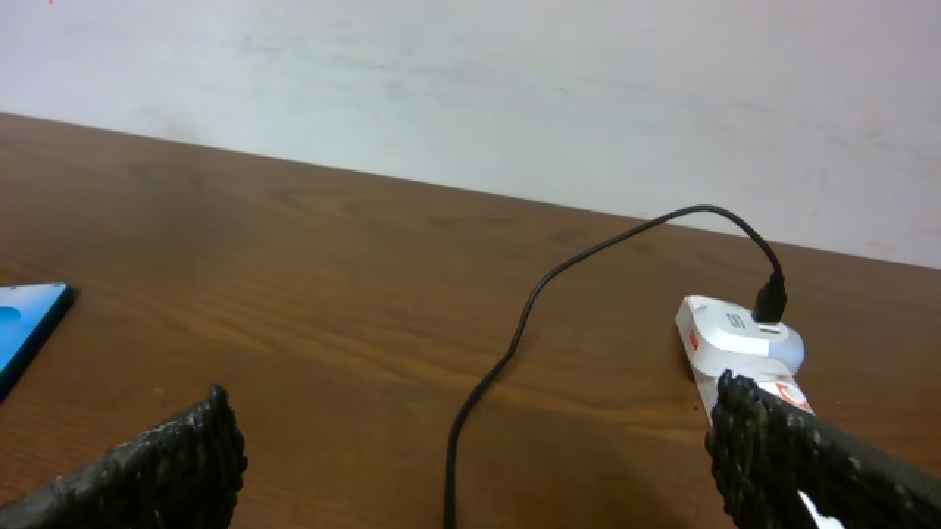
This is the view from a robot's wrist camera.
how far from the phone at <34, 303> are the gripper tips right now
I need it in inches.
Answer:
16.0 inches.
